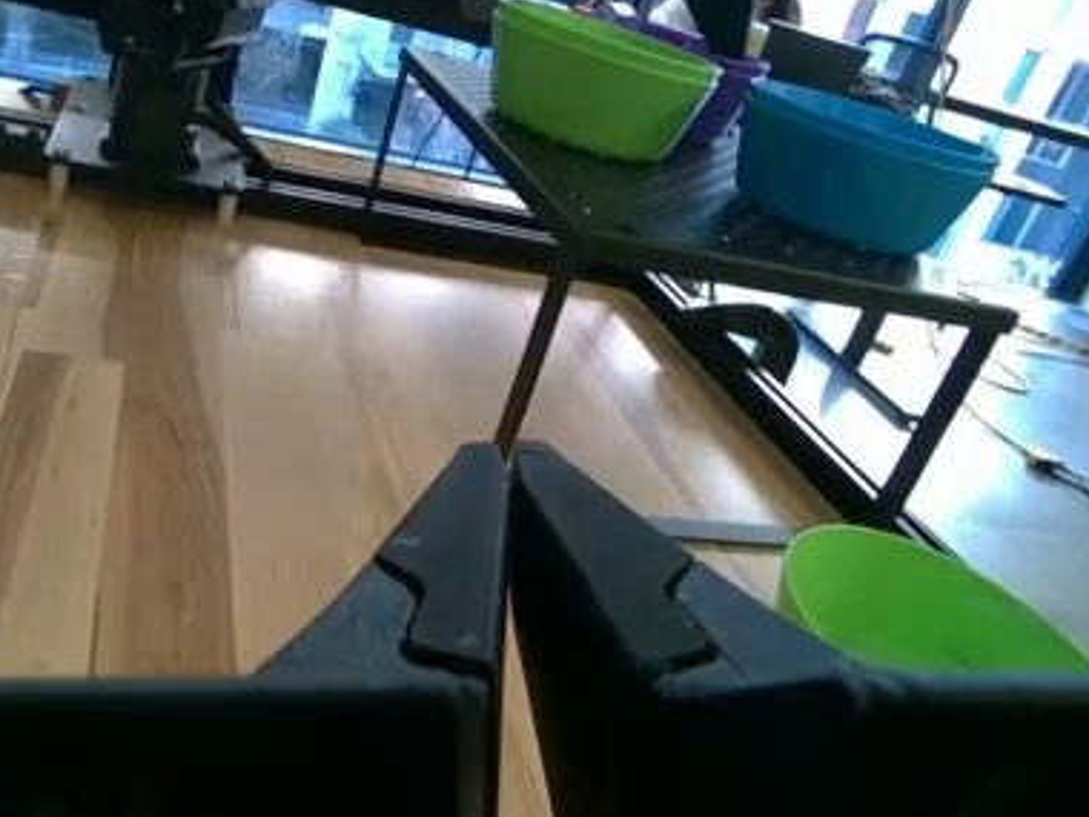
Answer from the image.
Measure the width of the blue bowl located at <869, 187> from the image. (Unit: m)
roughly 0.052 metres
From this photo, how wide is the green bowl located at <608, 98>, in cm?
roughly 5.2 centimetres
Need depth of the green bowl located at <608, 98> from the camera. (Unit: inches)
roughly 17.3 inches
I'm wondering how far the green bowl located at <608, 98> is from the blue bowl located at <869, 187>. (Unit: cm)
roughly 12.3 centimetres
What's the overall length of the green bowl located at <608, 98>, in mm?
roughly 100 millimetres
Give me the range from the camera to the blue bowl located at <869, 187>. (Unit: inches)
roughly 16.2 inches
